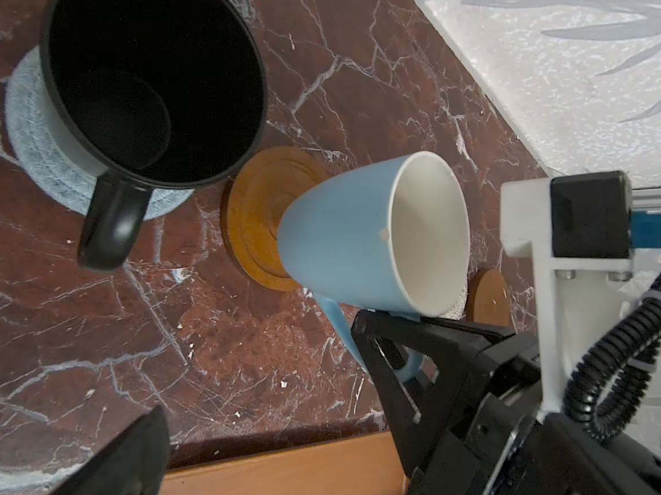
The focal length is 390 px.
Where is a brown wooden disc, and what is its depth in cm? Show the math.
Pixel: (257, 207)
Edge pixels: (252, 279), (285, 146)
Size in pixels = √((285 − 252)² + (279 − 146)²) = 137 px
Physical size ≈ 10.2 cm
Depth = focal length × physical size ÷ size in pixels = 390 × 10.2 ÷ 137 = 29.0 cm
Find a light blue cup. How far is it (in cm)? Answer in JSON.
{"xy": [340, 235], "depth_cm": 20.5}
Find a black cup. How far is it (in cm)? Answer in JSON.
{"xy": [154, 70], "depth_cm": 22.9}
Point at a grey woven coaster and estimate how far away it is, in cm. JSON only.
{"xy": [36, 141], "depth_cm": 20.8}
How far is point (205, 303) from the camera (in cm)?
27.6
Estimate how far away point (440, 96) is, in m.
0.492
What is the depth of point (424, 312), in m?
0.200
